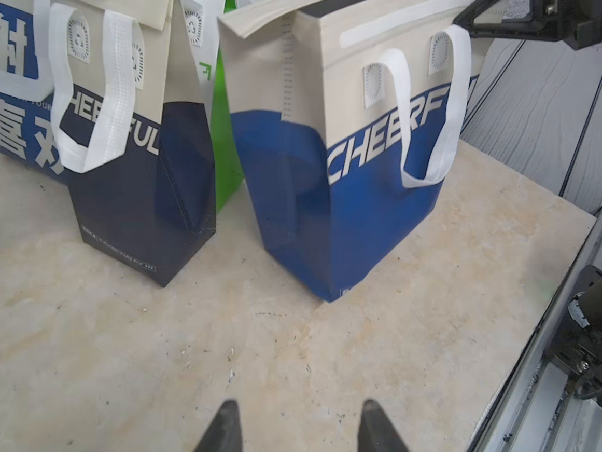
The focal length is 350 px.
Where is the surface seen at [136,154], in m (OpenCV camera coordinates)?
(-0.140, -0.057, 0.287)

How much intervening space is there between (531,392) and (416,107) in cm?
31.3

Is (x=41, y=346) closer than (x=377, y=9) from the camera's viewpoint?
No

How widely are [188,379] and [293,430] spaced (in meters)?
0.104

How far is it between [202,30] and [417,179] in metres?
0.247

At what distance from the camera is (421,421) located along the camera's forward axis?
1.142ft

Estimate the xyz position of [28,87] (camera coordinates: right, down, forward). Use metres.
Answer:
(-0.301, -0.143, 0.363)

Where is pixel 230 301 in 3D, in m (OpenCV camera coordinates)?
(-0.078, 0.077, 0.386)

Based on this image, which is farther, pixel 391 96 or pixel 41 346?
pixel 41 346

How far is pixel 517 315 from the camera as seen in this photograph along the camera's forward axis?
456mm

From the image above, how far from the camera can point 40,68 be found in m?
0.348

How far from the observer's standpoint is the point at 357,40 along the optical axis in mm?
230

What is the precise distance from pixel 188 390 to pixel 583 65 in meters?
0.764

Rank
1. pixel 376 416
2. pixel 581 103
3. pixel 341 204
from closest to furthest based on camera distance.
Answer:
pixel 376 416
pixel 341 204
pixel 581 103

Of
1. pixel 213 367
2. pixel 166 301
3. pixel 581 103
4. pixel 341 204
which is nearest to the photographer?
pixel 341 204

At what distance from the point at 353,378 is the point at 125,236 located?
10.52 inches

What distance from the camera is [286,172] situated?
0.971ft

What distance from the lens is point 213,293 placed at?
38.8cm

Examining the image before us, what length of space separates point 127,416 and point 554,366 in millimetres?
451

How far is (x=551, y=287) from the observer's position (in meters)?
0.499

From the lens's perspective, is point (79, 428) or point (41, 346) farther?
point (41, 346)

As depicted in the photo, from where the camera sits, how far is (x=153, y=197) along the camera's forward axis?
0.308 metres

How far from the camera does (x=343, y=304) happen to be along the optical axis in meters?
0.414
